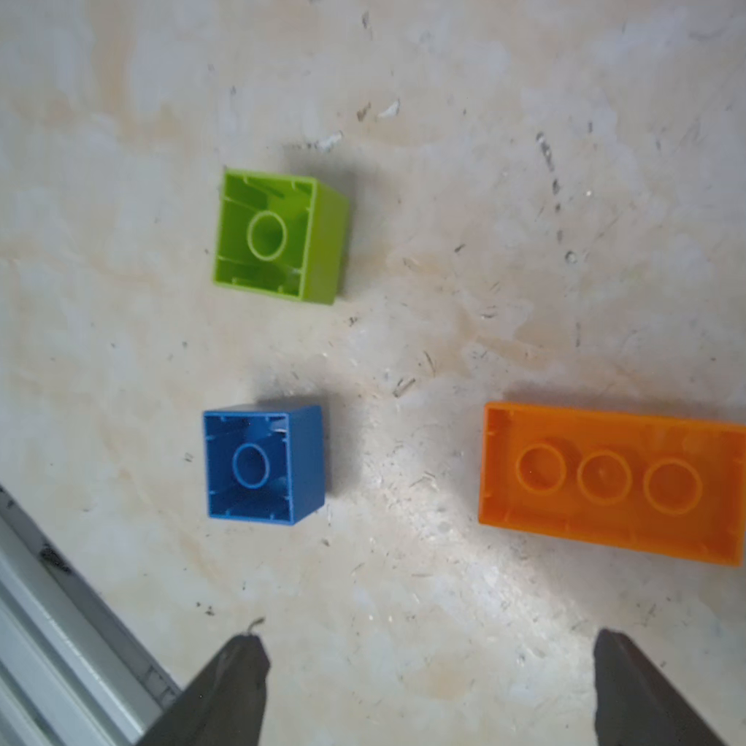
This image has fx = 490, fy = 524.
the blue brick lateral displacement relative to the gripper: 2.0 inches left
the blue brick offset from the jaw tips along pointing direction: 2.4 inches
